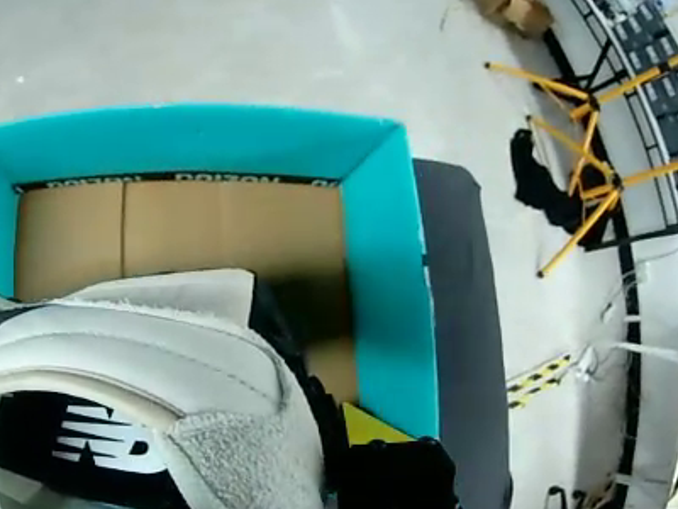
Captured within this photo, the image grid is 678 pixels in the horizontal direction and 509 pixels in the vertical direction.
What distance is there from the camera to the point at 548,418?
1574 mm

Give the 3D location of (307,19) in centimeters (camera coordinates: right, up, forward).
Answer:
(-12.6, 110.3, 142.0)

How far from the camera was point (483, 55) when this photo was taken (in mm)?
1843

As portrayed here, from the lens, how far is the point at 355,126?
294 mm

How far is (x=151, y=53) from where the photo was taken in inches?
44.86

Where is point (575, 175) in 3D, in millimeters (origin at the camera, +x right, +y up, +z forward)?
(1384, 479, 1737)

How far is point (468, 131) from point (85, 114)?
67.89 inches

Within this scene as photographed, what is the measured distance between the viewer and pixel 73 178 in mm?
300

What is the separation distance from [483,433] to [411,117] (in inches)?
53.73

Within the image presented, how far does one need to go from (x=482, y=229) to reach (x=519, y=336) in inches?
51.14

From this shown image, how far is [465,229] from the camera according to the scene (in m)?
0.504

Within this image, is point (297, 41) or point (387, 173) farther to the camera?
point (297, 41)

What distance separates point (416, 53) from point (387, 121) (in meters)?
1.651

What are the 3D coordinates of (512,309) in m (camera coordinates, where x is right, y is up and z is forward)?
(0.829, -0.249, 1.554)

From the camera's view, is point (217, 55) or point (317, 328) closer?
point (317, 328)

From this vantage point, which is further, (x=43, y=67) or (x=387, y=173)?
(x=43, y=67)

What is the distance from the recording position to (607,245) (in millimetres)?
1945

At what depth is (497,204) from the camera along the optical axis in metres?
1.616

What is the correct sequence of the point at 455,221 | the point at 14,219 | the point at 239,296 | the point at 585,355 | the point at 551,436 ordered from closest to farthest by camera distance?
the point at 239,296
the point at 14,219
the point at 455,221
the point at 551,436
the point at 585,355

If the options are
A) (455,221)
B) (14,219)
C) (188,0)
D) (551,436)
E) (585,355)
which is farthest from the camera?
(585,355)

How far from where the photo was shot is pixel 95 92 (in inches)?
40.89

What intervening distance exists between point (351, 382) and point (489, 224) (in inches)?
54.40

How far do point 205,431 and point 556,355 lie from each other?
2.078 m
